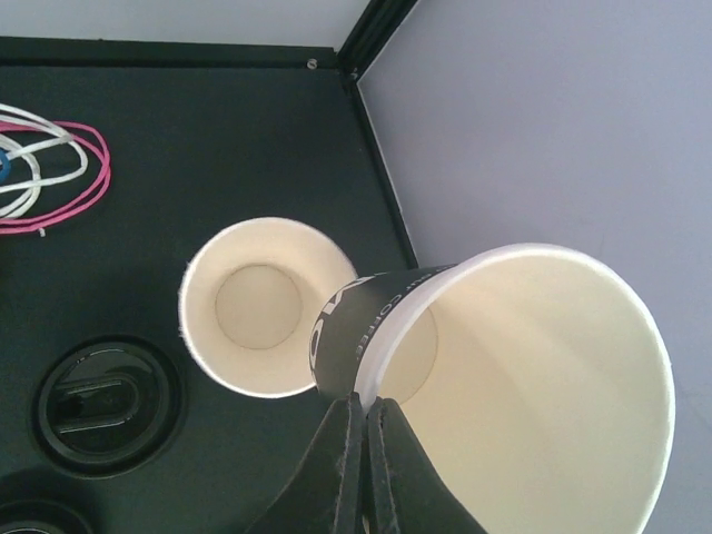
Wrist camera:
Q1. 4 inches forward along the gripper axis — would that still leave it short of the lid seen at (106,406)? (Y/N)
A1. Y.

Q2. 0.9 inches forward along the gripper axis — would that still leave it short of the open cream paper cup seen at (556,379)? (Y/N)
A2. Y.

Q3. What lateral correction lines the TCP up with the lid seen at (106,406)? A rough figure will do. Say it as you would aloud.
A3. Left six inches.

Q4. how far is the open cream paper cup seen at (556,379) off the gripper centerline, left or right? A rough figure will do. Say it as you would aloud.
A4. Right three inches.

